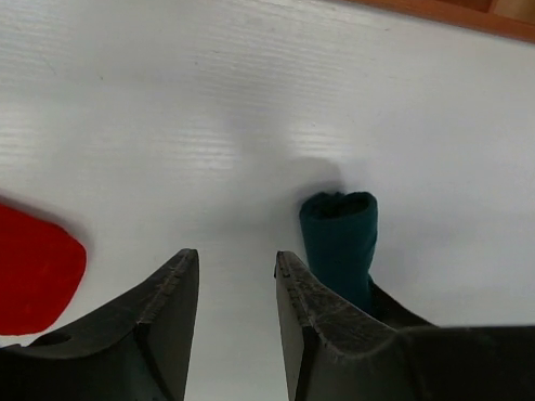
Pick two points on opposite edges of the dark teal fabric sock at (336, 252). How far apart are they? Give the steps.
Physical size ≈ 4.0 cm
Endpoints: (307, 252), (374, 252)
Size in pixels = 374 - 307 = 67 px
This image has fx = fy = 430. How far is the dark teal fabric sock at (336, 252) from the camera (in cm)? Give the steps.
Depth = focal length · physical size / size in pixels = 430 · 4.0 / 67 = 25.7 cm
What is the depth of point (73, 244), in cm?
22.7
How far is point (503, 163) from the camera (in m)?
0.312
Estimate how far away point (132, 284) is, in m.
0.264
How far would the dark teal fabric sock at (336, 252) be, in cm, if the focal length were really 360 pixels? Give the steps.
Depth = focal length · physical size / size in pixels = 360 · 4.0 / 67 = 21.5 cm
